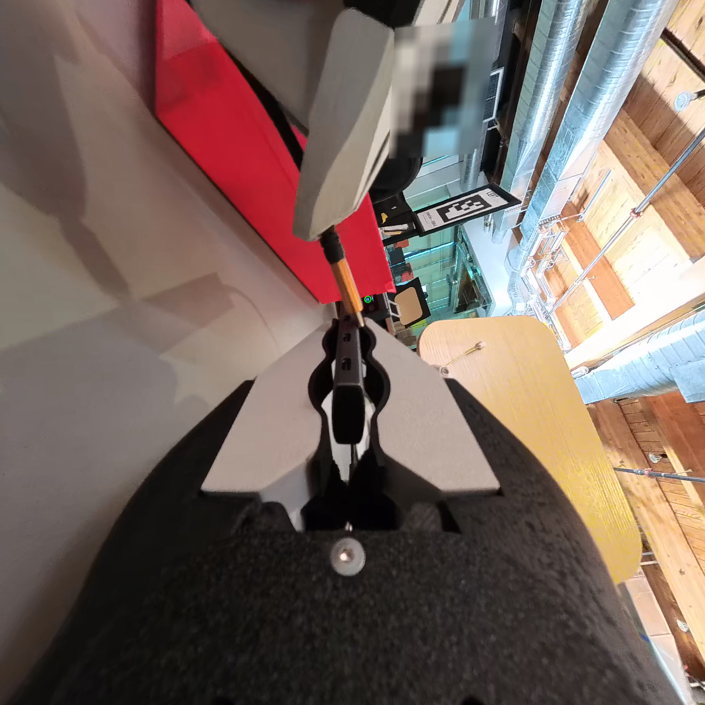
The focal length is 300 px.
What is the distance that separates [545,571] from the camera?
0.168 feet

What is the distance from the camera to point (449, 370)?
0.379 m

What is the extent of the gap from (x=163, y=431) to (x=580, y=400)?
1.632 feet

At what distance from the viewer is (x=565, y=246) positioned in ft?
13.214

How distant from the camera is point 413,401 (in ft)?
0.284

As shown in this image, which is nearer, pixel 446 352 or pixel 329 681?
pixel 329 681

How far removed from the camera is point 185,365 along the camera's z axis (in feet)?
0.457

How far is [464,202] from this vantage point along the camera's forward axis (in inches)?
41.11

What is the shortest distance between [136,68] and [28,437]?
20.2 centimetres

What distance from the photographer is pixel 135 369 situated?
114mm

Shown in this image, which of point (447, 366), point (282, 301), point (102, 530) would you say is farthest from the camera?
point (447, 366)

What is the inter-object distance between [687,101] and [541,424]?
3.523m

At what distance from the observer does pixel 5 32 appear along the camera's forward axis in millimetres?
101

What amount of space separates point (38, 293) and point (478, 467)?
0.133 metres

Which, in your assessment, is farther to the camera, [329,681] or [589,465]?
[589,465]

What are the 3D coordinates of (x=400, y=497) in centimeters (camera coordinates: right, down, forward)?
(1.1, 3.5, 7.1)

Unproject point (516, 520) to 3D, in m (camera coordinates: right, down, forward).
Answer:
(0.032, 0.033, 0.058)

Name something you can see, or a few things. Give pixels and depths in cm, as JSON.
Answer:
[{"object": "orange plug", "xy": [345, 286], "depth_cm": 11.6}, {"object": "hub", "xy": [348, 358], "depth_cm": 9.6}]
